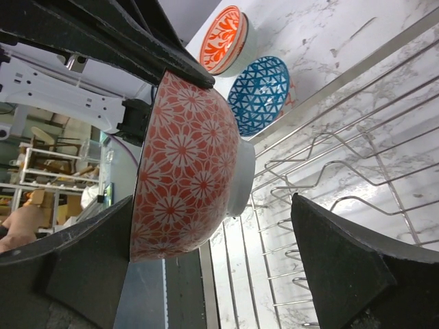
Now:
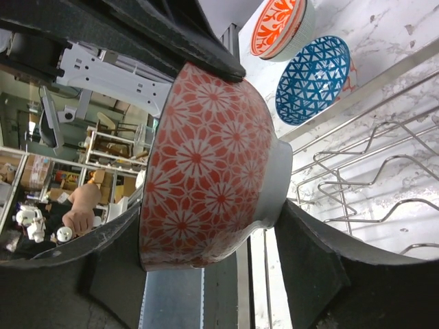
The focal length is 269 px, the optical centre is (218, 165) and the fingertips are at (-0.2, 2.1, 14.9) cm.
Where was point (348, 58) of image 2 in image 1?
[288, 76]
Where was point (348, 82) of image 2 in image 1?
[289, 97]
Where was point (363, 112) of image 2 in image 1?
[303, 124]
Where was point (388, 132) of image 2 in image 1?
[325, 140]
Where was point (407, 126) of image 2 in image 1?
[339, 135]
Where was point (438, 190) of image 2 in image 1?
[366, 187]
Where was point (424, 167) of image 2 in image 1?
[353, 169]
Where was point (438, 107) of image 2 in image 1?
[360, 118]
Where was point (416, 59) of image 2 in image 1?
[343, 80]
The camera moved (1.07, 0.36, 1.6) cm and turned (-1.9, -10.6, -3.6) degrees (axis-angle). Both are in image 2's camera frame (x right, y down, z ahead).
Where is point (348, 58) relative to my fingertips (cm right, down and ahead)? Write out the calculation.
Same point in image 1: (288, 76)
Lens distortion: small
Corrected for the turn = (288, 76) rotated by (1.9, 10.6, 3.6) degrees = (352, 66)
Disparity in y = 66 - 58 = 8 px, too small to triangulate
Depth by eye ≈ 29.3 cm
Right of the camera ≈ 14.4 cm
Down from the camera ≈ -11.8 cm
Offset = (right, down, depth) - fingertips = (14.4, -11.8, 29.3) - (-0.2, 2.1, 14.9) = (14.6, -13.9, 14.4) cm
Between the fingers? no
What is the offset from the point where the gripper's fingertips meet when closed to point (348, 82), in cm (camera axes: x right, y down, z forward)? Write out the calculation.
Same point in image 1: (289, 97)
Lens distortion: small
Corrected for the turn = (289, 97) rotated by (1.9, 10.6, 3.6) degrees = (352, 89)
Disparity in y = 89 - 82 = 7 px, too small to triangulate
Depth by eye ≈ 29.5 cm
Right of the camera ≈ 14.4 cm
Down from the camera ≈ -9.2 cm
Offset = (right, down, depth) - fingertips = (14.4, -9.2, 29.5) - (-0.2, 2.1, 14.9) = (14.6, -11.3, 14.6) cm
Between the fingers? no
